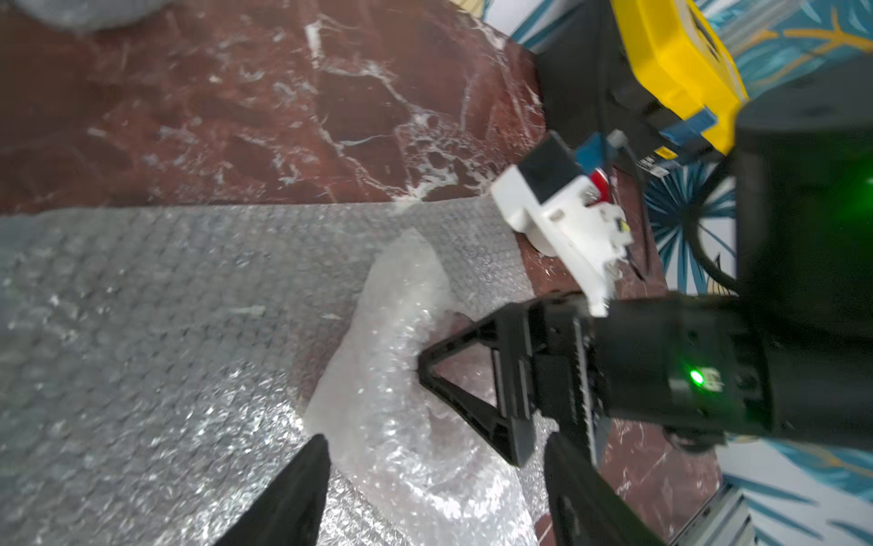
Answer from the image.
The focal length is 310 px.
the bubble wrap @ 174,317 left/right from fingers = left 0.16 m
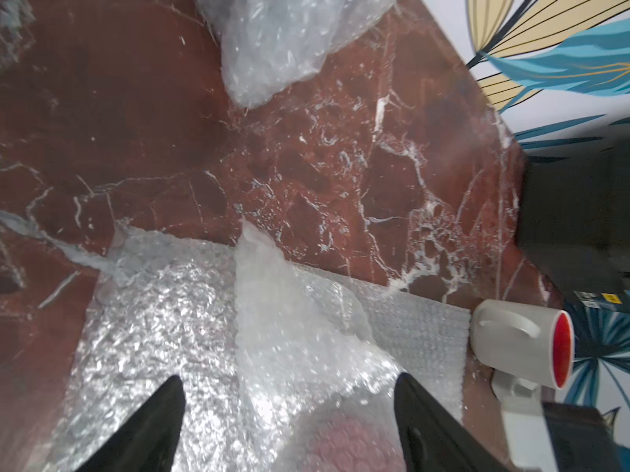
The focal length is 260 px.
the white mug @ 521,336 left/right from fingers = right 0.27 m
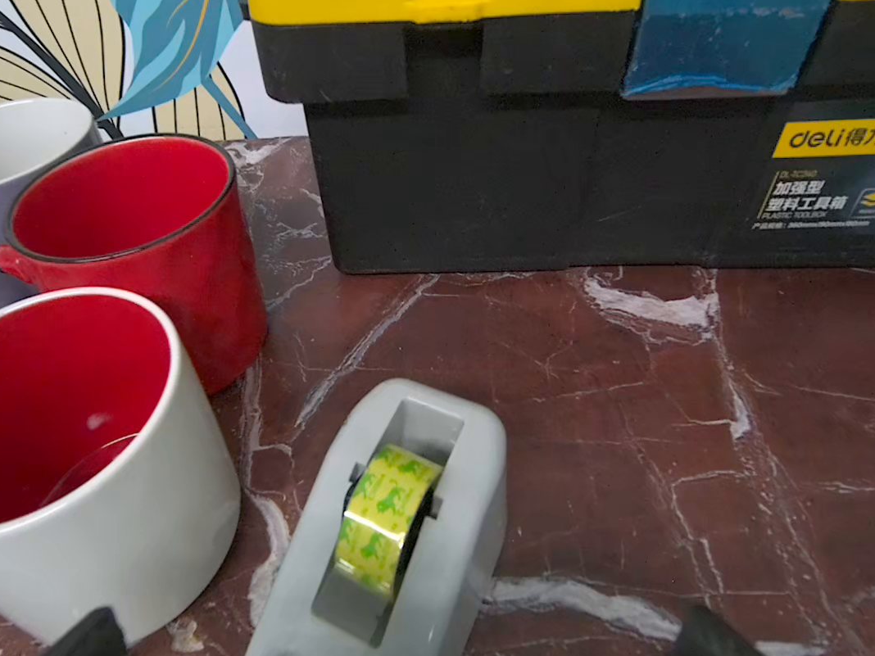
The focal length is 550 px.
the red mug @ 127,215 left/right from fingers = left 0.13 m
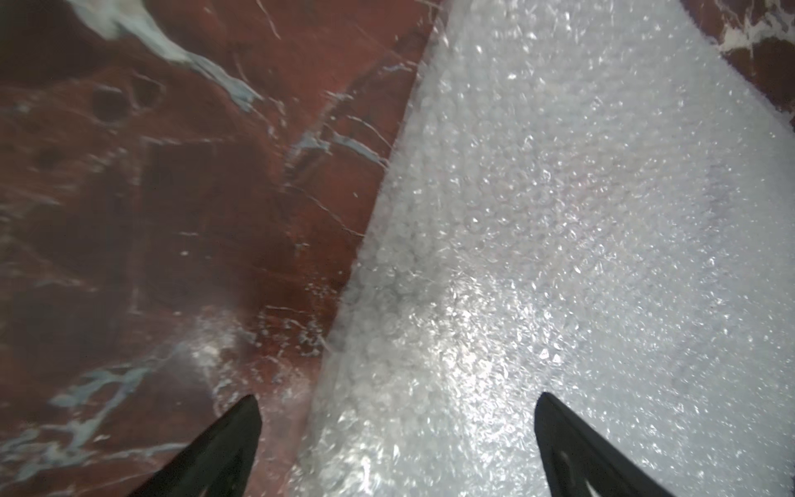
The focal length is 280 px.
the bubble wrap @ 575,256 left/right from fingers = right 0.10 m
